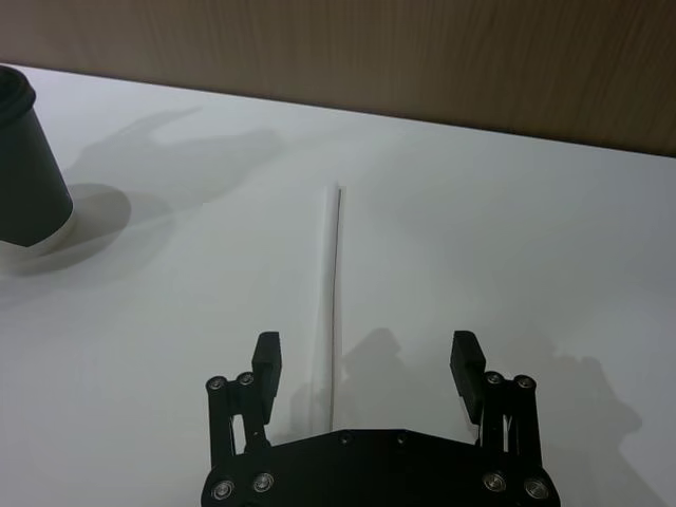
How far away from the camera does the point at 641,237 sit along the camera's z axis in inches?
11.35

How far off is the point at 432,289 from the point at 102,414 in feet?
0.621

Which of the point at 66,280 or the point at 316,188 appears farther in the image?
the point at 316,188

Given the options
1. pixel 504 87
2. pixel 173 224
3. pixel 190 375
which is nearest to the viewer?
pixel 190 375

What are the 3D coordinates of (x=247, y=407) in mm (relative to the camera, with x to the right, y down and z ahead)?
(-32, 54, 144)

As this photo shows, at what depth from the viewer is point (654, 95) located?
320mm

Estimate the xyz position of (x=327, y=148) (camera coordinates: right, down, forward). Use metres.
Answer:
(-0.010, -0.091, 0.358)

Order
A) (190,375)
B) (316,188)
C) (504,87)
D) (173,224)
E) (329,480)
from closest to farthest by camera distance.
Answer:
(329,480)
(190,375)
(173,224)
(316,188)
(504,87)

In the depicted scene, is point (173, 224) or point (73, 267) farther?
point (173, 224)

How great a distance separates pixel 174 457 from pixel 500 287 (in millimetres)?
201

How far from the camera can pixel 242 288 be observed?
0.254 meters

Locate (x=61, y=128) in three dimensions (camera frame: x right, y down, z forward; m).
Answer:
(-0.259, -0.117, 0.382)

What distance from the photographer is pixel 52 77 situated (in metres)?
0.463

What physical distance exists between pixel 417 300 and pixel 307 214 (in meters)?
0.102

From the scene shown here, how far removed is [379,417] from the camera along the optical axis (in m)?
0.202

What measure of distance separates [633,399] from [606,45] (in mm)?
254

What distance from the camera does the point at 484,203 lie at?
12.20 inches

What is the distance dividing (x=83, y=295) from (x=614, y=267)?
0.335 metres

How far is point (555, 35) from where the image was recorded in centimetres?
31.2

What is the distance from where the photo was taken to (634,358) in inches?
8.91

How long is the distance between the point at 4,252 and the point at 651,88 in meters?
0.468

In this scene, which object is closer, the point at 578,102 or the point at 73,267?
the point at 73,267

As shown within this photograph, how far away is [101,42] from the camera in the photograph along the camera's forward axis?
435 mm
